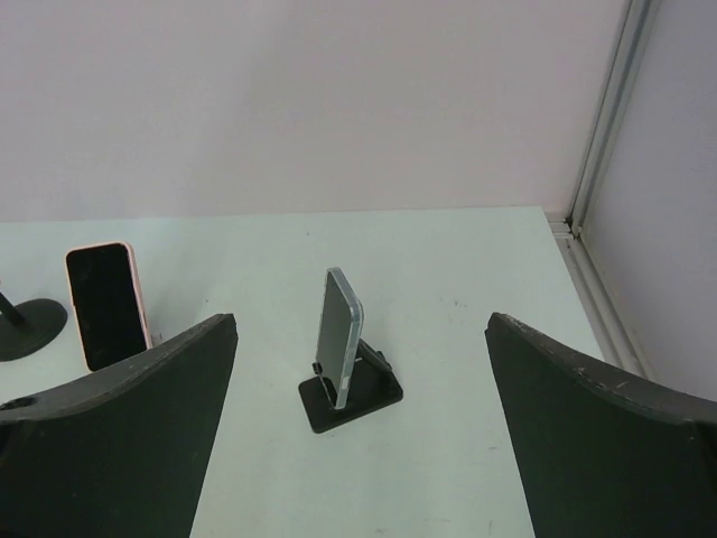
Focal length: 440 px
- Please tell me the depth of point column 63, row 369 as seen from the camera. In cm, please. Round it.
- about 58cm
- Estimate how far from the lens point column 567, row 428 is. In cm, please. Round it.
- about 9cm
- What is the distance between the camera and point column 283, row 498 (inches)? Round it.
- about 17in
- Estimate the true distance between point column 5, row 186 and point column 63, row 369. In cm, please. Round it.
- about 48cm
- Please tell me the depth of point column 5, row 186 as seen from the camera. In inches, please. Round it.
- about 33in
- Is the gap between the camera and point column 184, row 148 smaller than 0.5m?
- no
